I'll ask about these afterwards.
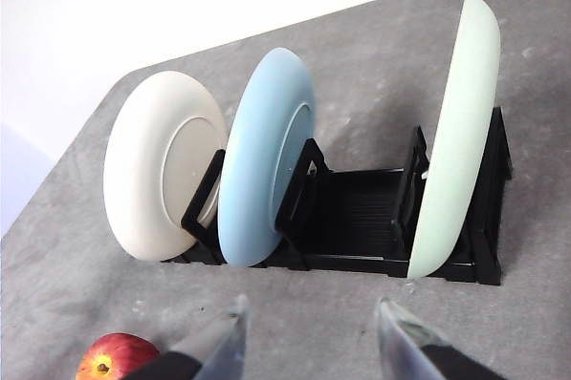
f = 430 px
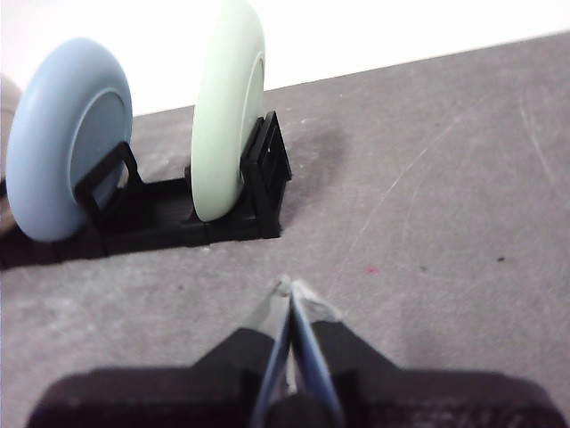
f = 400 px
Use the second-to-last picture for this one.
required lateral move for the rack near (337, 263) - Right.
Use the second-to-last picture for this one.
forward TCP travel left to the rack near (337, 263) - 251 mm.
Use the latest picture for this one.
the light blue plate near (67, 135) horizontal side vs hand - Left.
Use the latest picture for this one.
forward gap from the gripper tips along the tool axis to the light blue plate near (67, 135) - 216 mm.
